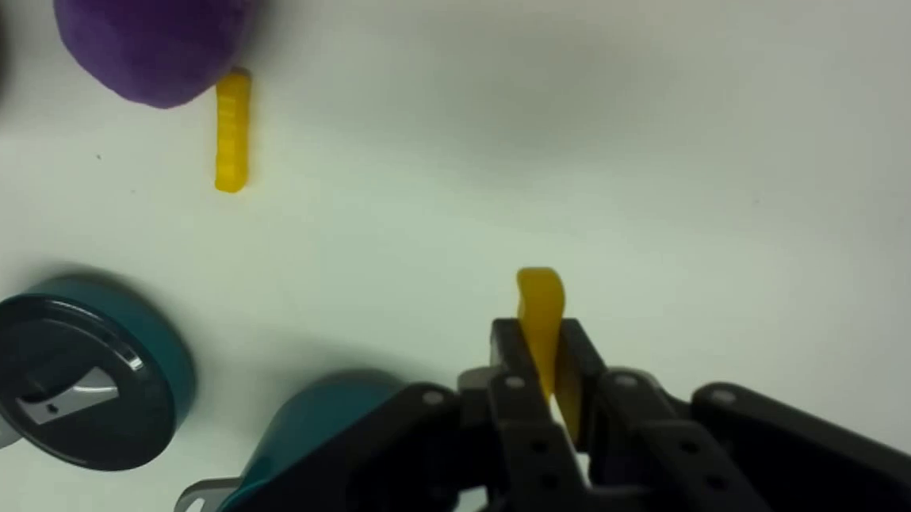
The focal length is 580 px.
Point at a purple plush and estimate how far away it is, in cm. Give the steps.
Pixel: (155, 46)
Endpoints: (71, 53), (237, 53)
Apparent size = 237 − 71 = 166 px
Physical size ≈ 5.5 cm
Distance from the camera = focal length × physical size / apparent size = 580 × 5.5 / 166 = 19.2 cm
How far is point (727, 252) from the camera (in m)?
0.257
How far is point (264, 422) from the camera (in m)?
0.339
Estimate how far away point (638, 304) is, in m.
0.274
